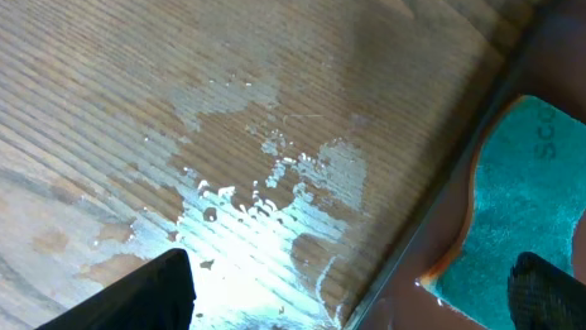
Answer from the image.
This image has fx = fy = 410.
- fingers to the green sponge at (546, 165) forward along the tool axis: 106 mm
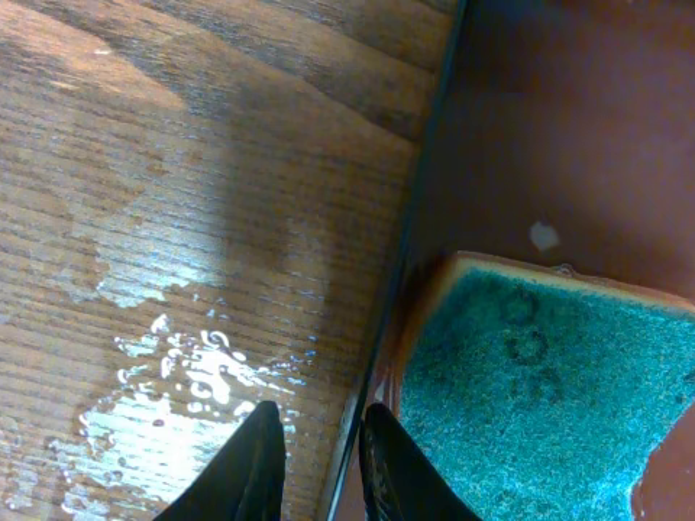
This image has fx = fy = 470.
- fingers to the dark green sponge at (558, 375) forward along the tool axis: 8 mm
